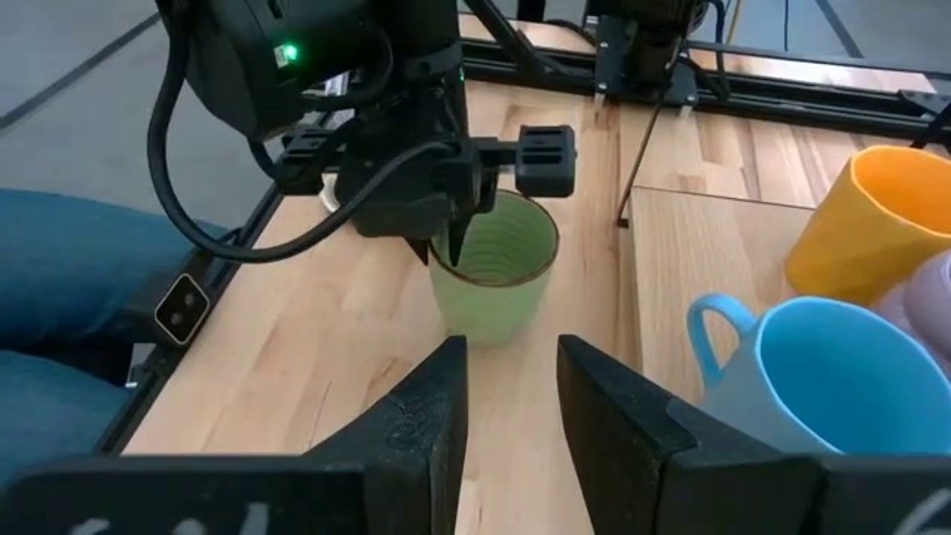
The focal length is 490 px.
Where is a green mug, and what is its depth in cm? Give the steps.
Position in the image: (498, 268)
Edges: (440, 312), (556, 228)
Span in pixels = √((556 - 440)² + (312 - 228)²) = 143 px
Actual span ≈ 10.2 cm
Distance from the camera = focal length × actual span / span in pixels = 490 × 10.2 / 143 = 35.0 cm
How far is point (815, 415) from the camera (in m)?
0.28
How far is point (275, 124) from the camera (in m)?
0.20
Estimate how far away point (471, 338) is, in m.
0.37
